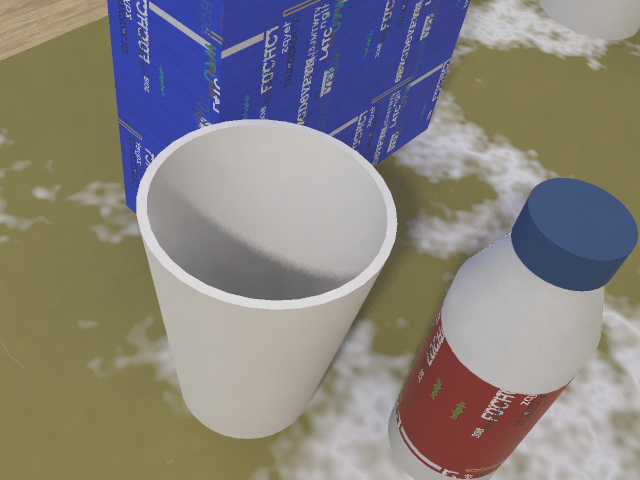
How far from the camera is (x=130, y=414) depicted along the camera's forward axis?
270 millimetres

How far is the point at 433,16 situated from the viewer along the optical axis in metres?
0.330

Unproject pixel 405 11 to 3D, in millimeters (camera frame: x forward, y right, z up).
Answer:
(306, 38, 101)

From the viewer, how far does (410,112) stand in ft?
1.244

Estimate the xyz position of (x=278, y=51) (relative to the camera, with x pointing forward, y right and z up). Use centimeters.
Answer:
(25.0, -1.5, 6.8)

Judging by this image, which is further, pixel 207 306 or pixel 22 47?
pixel 22 47

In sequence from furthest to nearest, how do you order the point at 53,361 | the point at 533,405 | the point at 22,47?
the point at 22,47 > the point at 53,361 > the point at 533,405

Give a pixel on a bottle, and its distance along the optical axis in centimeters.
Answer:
[511,333], 19.6 centimeters

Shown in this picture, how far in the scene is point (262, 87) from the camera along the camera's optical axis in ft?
0.840

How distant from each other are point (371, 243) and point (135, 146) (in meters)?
0.130

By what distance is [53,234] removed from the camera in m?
0.323

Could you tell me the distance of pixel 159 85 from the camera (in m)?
0.263

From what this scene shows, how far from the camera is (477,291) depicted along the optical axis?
0.203 m

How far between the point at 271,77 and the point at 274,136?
0.031 metres

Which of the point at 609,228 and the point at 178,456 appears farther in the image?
the point at 178,456

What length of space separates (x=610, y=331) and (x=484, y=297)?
0.164 metres

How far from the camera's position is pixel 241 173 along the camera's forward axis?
0.807ft

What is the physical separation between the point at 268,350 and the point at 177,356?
48mm
